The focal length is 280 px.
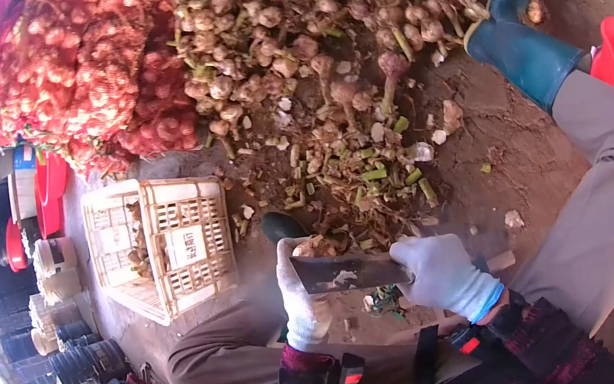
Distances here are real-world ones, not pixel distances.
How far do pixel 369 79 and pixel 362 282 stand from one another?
463 mm

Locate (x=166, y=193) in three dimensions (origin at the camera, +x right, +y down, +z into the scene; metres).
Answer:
(-0.330, 0.006, 0.594)

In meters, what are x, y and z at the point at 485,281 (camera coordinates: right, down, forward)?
(0.208, 0.110, 0.269)

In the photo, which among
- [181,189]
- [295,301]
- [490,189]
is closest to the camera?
[295,301]

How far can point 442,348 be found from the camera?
331 millimetres

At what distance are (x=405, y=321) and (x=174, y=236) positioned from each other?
0.588 meters

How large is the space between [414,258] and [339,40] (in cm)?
53.7

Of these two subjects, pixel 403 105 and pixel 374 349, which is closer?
pixel 374 349

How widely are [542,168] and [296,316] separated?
0.561 meters

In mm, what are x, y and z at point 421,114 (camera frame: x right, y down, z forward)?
(243, -166, 544)

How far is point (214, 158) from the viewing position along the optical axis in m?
0.801

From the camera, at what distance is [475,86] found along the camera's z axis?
0.481 meters

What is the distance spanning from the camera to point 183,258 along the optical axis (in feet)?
2.053

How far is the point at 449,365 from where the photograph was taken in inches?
11.75

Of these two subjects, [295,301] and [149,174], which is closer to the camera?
[295,301]

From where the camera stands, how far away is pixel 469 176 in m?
0.507

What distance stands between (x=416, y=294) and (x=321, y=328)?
11.4 cm

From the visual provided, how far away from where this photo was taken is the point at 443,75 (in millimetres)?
506

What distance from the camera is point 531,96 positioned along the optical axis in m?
0.321

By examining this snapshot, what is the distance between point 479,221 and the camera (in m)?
0.503

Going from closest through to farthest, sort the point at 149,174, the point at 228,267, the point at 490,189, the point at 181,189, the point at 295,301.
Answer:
the point at 295,301 < the point at 490,189 < the point at 181,189 < the point at 228,267 < the point at 149,174

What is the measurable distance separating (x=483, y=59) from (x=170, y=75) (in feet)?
2.524

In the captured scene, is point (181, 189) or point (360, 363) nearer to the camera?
point (360, 363)
